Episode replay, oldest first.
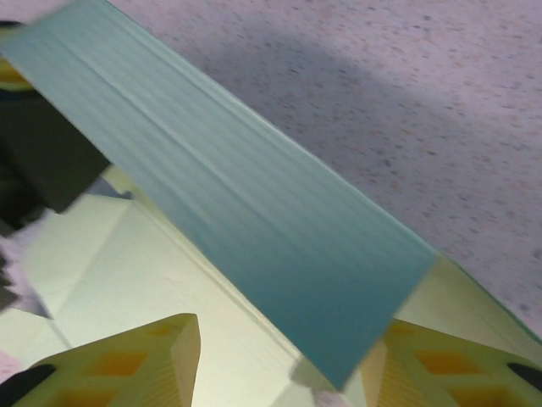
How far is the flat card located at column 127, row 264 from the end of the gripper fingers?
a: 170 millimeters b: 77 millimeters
a
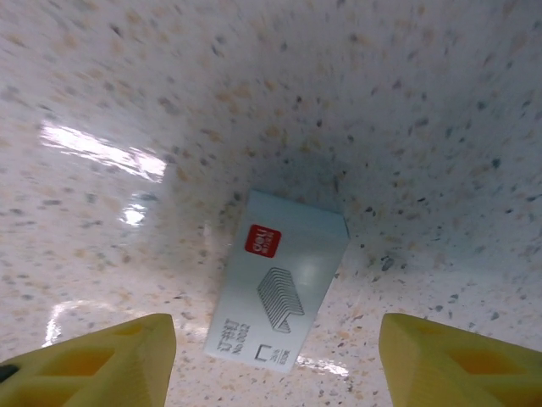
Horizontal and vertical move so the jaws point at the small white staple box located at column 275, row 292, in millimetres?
Left 0 millimeters, up 6 millimeters
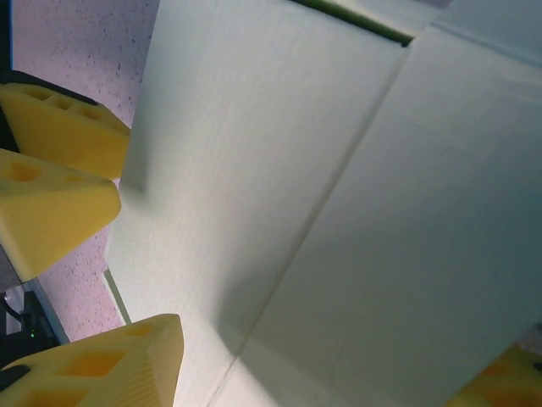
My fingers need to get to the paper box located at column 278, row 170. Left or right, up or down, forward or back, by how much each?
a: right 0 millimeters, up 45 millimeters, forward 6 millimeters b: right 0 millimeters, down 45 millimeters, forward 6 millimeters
a
